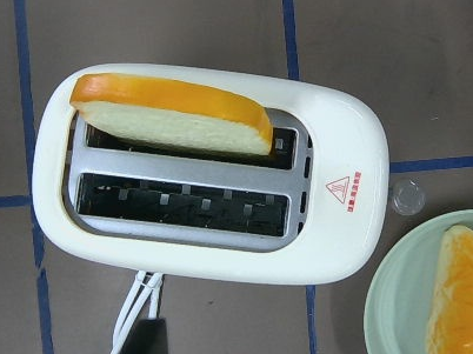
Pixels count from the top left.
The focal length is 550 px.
Given the gripper's current pointing direction, how far ahead of the fingertips is the toaster at (293, 214)?
[a] 17.9 centimeters
[b] 45.9 centimeters
[c] 28.7 centimeters
a

Exercise: find the lateral displacement from the fingertips to the toaster at (293, 214).
Left 1.0 centimeters.

